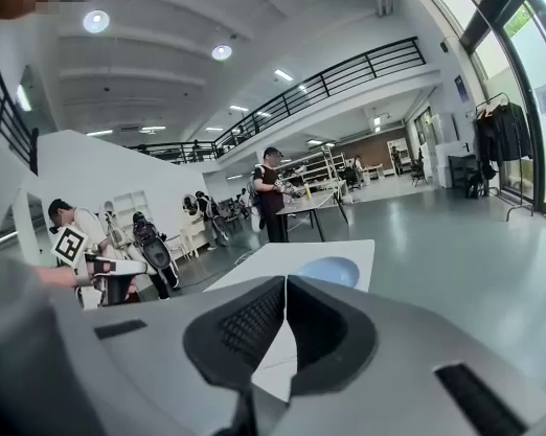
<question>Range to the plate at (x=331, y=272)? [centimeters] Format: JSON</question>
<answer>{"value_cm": 57.3}</answer>
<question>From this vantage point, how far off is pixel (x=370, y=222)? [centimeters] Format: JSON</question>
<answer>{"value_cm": 251.3}</answer>
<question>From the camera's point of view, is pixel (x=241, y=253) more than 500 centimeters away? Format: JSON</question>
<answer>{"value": false}</answer>
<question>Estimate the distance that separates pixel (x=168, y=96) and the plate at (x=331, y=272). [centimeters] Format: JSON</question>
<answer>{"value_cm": 779.8}</answer>
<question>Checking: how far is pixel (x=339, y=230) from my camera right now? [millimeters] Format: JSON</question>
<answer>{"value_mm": 2674}</answer>
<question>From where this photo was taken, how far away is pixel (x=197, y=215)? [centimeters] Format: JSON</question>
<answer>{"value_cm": 398.3}</answer>
